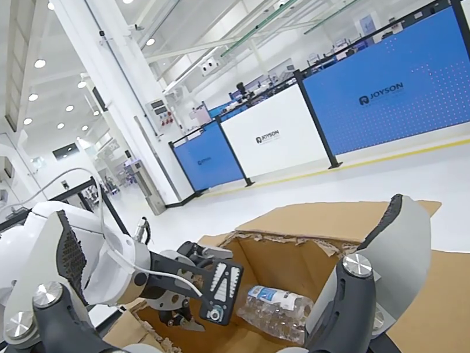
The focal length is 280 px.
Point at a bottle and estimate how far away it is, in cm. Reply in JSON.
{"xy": [280, 313], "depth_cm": 42.2}
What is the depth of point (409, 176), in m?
2.194
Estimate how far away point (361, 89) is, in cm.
272.9
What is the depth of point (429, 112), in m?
2.441
